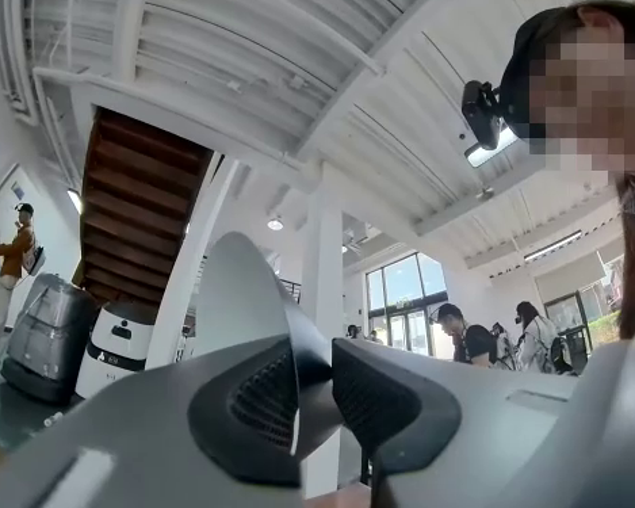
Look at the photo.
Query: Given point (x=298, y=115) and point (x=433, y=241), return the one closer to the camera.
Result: Point (x=298, y=115)
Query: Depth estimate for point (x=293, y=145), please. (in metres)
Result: Approx. 1.65 m
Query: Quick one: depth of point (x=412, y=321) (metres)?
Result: Approx. 6.46 m
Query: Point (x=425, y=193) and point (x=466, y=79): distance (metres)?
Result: Approx. 1.30 m
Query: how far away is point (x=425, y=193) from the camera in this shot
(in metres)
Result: Approx. 2.17 m
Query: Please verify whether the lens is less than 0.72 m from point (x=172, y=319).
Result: No
